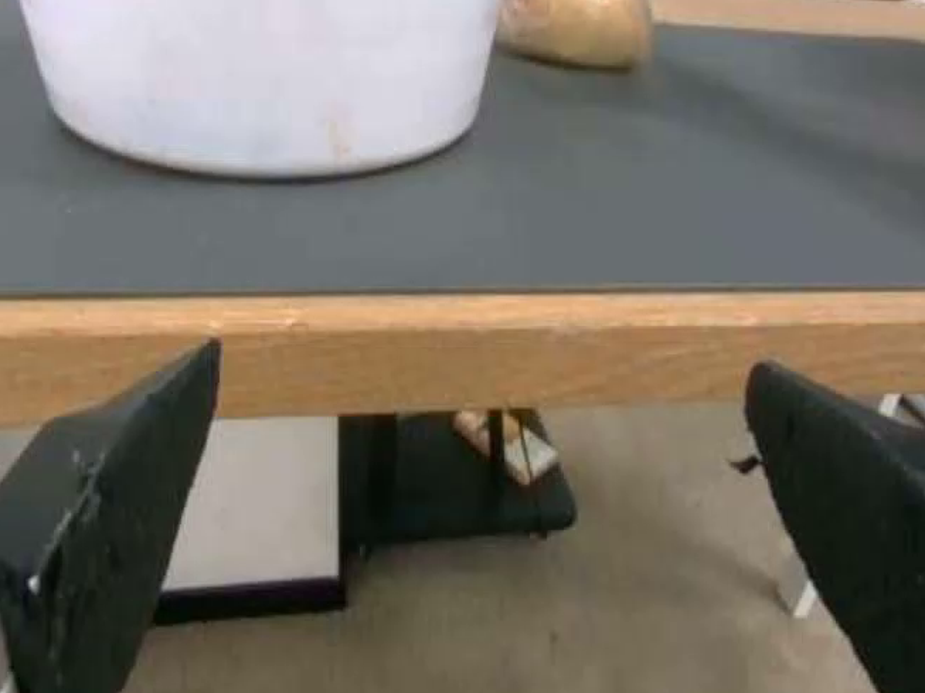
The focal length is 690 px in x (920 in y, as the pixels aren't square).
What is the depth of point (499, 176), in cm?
30.0
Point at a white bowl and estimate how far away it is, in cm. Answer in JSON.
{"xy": [231, 23], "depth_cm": 23.5}
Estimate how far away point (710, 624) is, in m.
1.18
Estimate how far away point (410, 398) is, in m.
0.23
